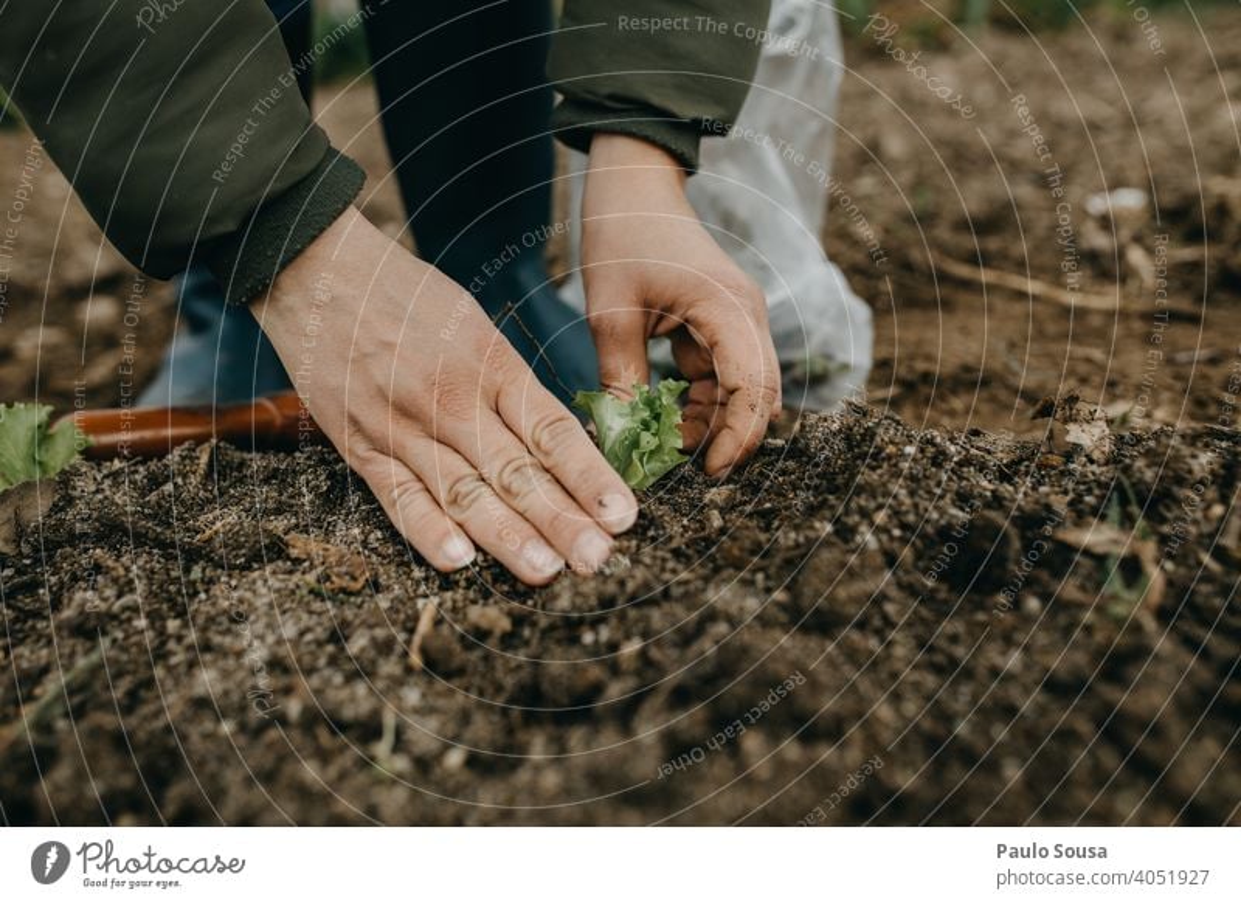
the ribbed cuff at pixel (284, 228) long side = 7.6 cm.
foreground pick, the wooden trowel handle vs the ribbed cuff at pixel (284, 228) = The ribbed cuff.
